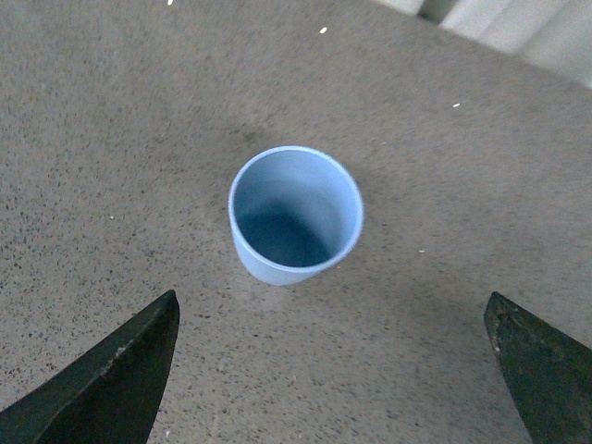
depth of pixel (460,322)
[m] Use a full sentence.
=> In camera coordinates, pixel (460,322) has a depth of 0.311 metres.
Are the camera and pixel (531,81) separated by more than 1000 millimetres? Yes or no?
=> no
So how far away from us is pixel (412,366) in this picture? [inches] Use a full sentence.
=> In this image, the depth of pixel (412,366) is roughly 11.4 inches.
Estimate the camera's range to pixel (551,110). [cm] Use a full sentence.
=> The range from the camera to pixel (551,110) is 43.2 centimetres.
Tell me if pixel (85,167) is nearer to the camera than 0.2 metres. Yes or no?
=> no
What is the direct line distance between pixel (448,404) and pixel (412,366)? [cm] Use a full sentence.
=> Measured in 3D, the distance from pixel (448,404) to pixel (412,366) is 3.8 centimetres.
